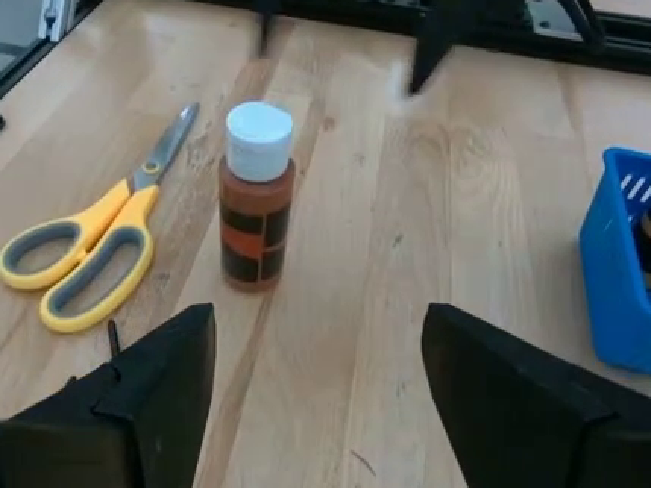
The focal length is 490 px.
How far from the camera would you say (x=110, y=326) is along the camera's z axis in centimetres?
23.0

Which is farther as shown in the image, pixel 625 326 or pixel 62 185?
pixel 62 185

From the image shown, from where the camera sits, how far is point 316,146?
0.342m

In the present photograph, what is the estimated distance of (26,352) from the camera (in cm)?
21.8

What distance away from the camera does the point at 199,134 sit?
334 mm

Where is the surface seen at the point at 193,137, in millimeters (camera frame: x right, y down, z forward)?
(-92, -74, 331)

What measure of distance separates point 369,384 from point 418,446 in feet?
0.109

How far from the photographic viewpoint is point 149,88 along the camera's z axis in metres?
0.361

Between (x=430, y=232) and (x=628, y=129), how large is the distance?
21.3 cm

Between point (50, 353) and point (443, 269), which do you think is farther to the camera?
point (443, 269)

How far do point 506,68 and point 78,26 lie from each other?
1.232 feet

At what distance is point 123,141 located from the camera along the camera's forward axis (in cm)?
32.0

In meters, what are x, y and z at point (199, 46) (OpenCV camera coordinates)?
(-0.108, -0.170, 0.409)

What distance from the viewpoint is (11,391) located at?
0.205 m

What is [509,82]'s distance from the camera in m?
0.428

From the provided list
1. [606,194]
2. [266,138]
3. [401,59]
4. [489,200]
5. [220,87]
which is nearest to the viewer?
[266,138]

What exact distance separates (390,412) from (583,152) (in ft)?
0.851

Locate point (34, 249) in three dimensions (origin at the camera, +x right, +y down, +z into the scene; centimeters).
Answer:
(-15.9, 0.3, 25.2)

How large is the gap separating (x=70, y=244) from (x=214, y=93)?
0.558 ft

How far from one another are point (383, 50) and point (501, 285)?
251 mm

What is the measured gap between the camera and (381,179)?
0.329m

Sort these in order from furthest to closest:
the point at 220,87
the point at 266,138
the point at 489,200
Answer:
the point at 220,87, the point at 489,200, the point at 266,138

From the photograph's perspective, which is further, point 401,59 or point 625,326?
point 401,59
